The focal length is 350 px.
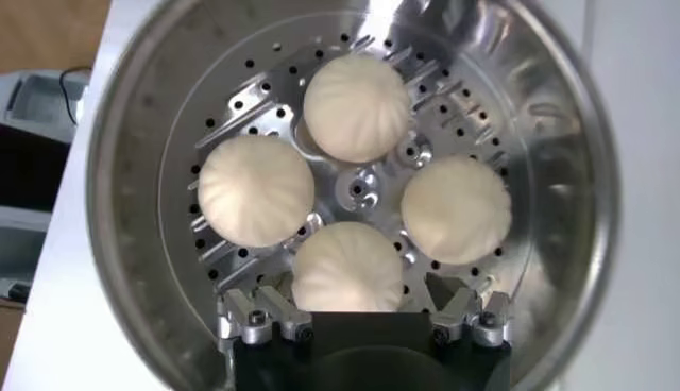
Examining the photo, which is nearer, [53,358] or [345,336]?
[345,336]

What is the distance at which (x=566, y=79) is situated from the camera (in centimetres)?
21.3

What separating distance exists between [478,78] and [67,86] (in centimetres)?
108.6

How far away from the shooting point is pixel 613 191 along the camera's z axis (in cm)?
20.7

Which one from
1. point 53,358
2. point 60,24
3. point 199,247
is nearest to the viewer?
point 199,247

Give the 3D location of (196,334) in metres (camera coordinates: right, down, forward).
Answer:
(-0.093, 0.084, 0.220)

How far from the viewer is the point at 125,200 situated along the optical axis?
7.80 inches

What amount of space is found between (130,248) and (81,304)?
0.840 feet

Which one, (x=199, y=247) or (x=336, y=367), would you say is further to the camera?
(x=199, y=247)

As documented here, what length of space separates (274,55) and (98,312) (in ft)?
1.072

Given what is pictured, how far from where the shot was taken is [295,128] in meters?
0.262

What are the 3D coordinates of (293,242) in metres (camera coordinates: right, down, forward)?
(-0.036, 0.031, 0.252)

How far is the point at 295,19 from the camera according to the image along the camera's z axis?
0.878ft

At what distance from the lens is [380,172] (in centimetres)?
26.6

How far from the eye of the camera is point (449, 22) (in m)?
0.258

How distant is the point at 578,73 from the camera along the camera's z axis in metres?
0.212

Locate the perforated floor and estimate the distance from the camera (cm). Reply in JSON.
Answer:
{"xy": [361, 190], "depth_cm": 26.4}

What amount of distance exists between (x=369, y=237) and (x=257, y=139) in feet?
0.307
